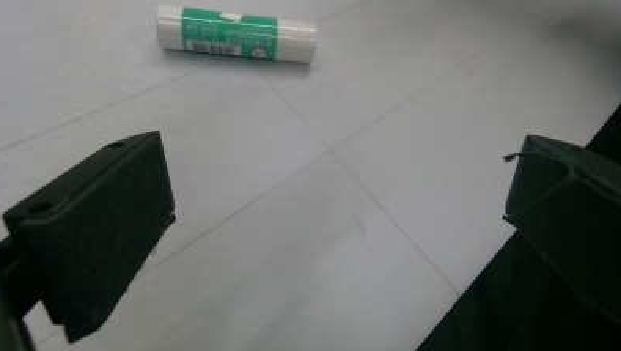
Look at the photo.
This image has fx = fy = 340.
From this vantage point, how far off is the point at (x=373, y=136) (cm)? Number only. 21.4
How far is the point at (x=142, y=317) from me, looking through this camera (cm)? Number only. 14.2
the depth at the point at (x=310, y=213) (cm)? Number only. 18.1
the point at (x=62, y=133) vs the point at (x=525, y=166), which is further away point at (x=62, y=133)
Tell me how far into the scene the point at (x=258, y=52) sits, measured from the camera. (Unit: cm) Number only. 21.4
